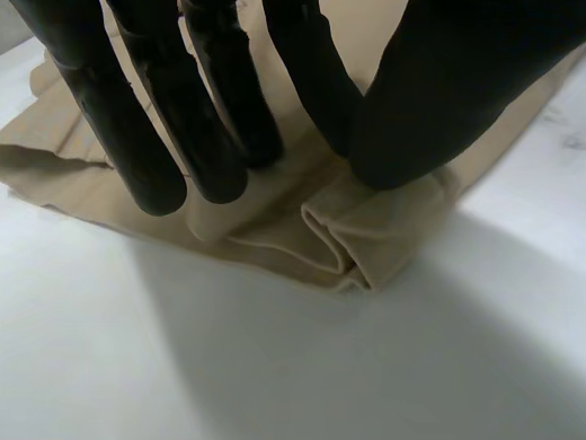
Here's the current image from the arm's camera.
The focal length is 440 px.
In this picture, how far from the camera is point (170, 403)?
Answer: The depth is 11.7 centimeters.
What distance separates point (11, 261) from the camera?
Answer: Roughly 18.3 centimeters from the viewpoint.
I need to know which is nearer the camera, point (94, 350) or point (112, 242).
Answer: The closer one is point (94, 350).
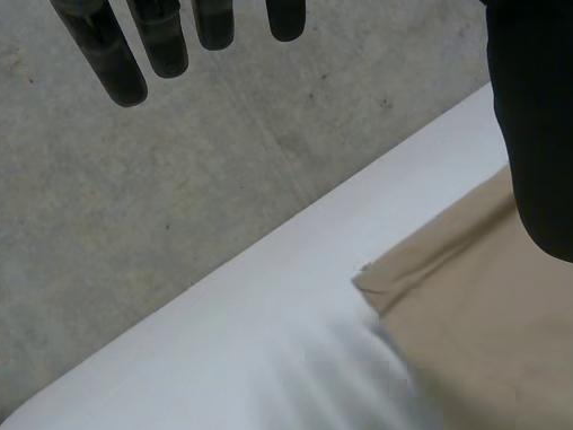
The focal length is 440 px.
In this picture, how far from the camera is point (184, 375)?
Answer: The depth is 45.2 centimeters.
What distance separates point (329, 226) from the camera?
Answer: Roughly 60.7 centimeters from the viewpoint.
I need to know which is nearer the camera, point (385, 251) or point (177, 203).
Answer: The closer one is point (385, 251).
